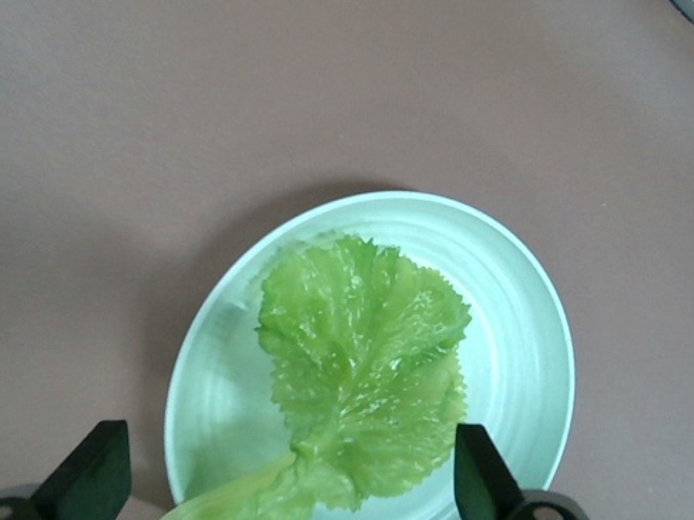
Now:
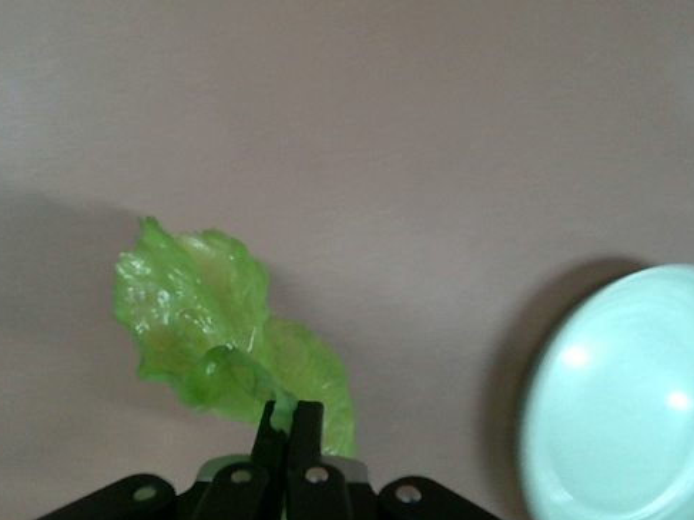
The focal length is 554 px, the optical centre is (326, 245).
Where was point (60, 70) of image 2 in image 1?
out of view
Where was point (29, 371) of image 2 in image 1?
out of view
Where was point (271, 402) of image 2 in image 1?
on the gripper
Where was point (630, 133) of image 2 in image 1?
[434, 17]
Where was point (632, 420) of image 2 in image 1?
hidden
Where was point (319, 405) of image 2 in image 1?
on the gripper
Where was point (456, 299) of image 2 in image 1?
[129, 165]
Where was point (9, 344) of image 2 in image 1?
out of view
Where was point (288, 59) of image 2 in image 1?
out of view
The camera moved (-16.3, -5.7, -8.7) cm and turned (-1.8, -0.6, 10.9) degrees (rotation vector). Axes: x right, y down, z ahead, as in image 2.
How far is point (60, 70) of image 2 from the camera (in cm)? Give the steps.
Same point in image 1: out of view, so can't triangulate
Depth by eye ≈ 25.3 cm
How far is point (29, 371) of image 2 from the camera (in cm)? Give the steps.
Same point in image 1: out of view, so can't triangulate
Depth by eye ≈ 25.6 cm
